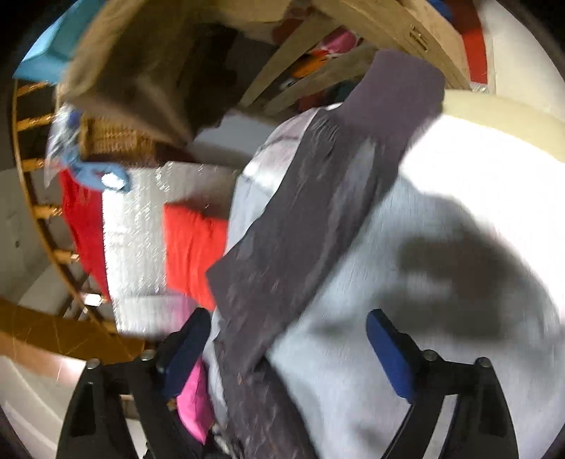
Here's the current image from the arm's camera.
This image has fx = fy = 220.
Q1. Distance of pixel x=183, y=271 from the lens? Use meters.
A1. I'd estimate 0.857 meters.

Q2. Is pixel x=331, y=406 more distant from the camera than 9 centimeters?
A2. Yes

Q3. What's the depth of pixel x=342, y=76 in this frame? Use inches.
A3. Somewhere near 13.7 inches.

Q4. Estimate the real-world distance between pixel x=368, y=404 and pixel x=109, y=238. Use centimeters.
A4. Roughly 107.1 centimeters in a straight line.

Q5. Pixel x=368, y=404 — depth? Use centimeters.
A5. Depth: 13.5 centimeters.

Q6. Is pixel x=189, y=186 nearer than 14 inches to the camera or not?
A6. No

